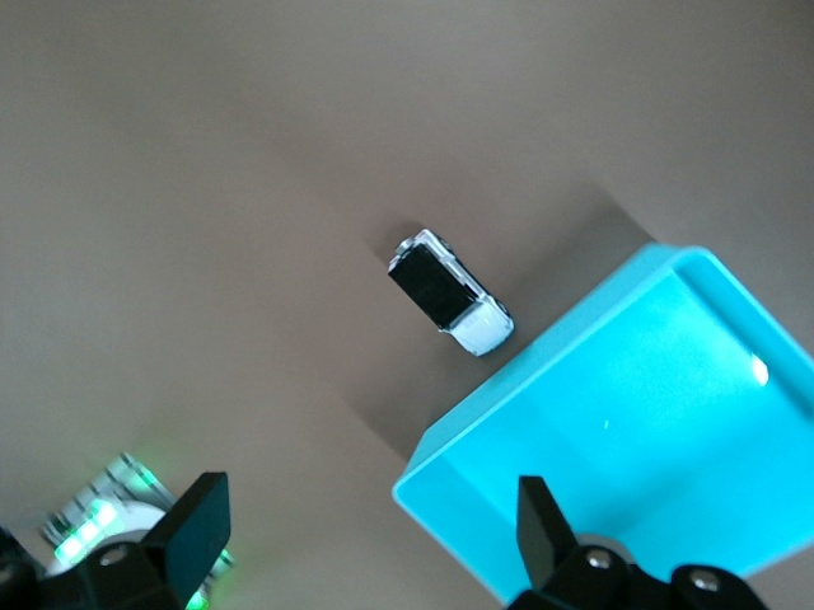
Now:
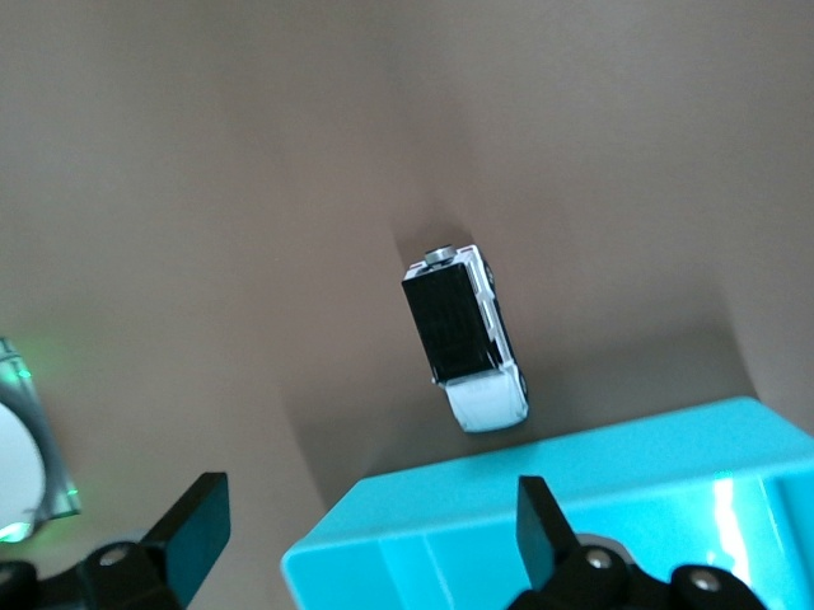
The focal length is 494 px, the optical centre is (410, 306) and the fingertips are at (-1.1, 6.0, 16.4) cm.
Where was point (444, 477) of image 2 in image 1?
[479, 395]
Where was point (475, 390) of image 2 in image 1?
[469, 324]
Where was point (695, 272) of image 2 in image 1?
[576, 180]
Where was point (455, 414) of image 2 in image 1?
[466, 347]
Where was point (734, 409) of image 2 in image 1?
[642, 255]
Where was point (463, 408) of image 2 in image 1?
[468, 340]
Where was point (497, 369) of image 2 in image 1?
[476, 301]
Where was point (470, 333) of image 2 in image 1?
[447, 286]
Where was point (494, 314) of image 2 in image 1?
[459, 268]
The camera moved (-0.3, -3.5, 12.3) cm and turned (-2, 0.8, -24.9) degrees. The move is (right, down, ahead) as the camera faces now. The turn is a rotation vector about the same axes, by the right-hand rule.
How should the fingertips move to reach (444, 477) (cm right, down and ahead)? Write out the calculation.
In image 1: (479, 395)
Lens distortion: small
Corrected for the turn = (479, 395) rotated by (2, -0.8, 24.9) degrees = (432, 397)
Parallax in y = 397 − 477 = -80 px
Pixels from centre = 397 − 306 = 91 px
Depth = (focal length × move down − pixels from centre × move ahead) / parallax = (494 × (-3.5) − 91 × 12.3) / (-80) = (-1729 − 1119.3) / (-80) = -2848.3 / (-80) = 35.6 cm
Right of the camera = (x − centre x) × depth / focal length = (444 − 410) × 35.6 / 494 = 2.5 cm
Down from the camera = (y − centre y) × depth / focal length = (477 − 306) × 35.6 / 494 = 12.3 cm
Offset = (right, down, depth) − fingertips = (2.5, 12.3, 35.6) − (-1.1, 6.0, 16.4) = (3.6, 6.3, 19.2) cm
Would the fingertips close on that exact spot? no
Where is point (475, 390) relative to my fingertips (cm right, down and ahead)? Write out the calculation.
In image 1: (469, 324)
Lens distortion: small
Corrected for the turn = (469, 324) rotated by (2, -0.8, 24.9) degrees = (453, 329)
Parallax in y = 329 − 390 = -61 px
Pixels from centre = 329 − 306 = 23 px
Depth = (focal length × move down − pixels from centre × move ahead) / parallax = (494 × (-3.5) − 23 × 12.3) / (-61) = (-1729 − 282.9) / (-61) = -2011.9 / (-61) = 33.0 cm
Right of the camera = (x − centre x) × depth / focal length = (475 − 410) × 33.0 / 494 = 4.3 cm
Down from the camera = (y − centre y) × depth / focal length = (390 − 306) × 33.0 / 494 = 5.6 cm
Offset = (right, down, depth) − fingertips = (4.3, 5.6, 33.0) − (-1.1, 6.0, 16.4) = (5.4, -0.4, 16.6) cm
Would the fingertips close on that exact spot? no
